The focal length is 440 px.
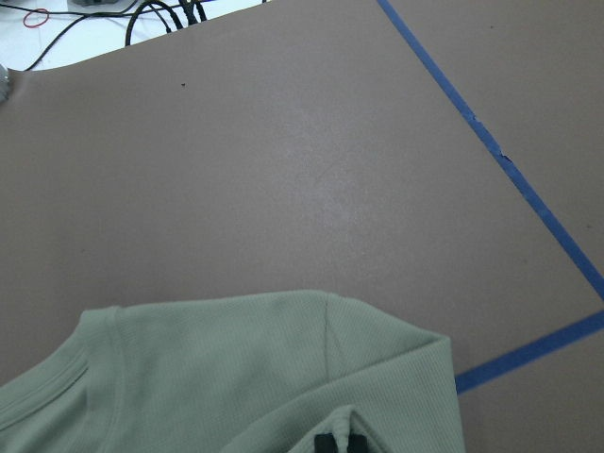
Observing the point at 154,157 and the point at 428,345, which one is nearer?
the point at 428,345

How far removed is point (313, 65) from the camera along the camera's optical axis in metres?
0.405

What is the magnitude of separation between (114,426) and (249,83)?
294mm

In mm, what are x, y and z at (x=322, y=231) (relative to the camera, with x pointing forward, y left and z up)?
(314, -14, -5)

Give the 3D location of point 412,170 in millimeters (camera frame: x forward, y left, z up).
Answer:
(340, -85, 43)

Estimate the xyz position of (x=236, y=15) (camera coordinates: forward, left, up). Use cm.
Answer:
(44.9, 6.9, 21.6)

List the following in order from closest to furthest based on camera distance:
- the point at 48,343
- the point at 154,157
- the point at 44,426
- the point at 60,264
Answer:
the point at 44,426, the point at 48,343, the point at 60,264, the point at 154,157

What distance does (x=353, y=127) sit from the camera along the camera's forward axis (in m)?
0.365

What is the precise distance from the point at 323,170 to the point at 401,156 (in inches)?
2.50

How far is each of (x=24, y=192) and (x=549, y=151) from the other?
1.391 ft

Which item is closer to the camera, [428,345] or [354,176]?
[428,345]

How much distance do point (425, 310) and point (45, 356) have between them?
0.253 meters

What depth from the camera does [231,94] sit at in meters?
0.395

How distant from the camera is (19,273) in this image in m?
0.323

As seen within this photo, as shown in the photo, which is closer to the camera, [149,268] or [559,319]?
[559,319]

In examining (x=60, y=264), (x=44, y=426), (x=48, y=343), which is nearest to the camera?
(x=44, y=426)

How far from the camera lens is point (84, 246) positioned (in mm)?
330

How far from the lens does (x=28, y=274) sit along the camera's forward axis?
0.322m

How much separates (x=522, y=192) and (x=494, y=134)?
5.6 cm

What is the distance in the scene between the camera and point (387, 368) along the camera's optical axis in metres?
0.260

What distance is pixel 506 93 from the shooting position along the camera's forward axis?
37.0 centimetres

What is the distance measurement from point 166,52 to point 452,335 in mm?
366

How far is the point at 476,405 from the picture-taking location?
0.257 metres
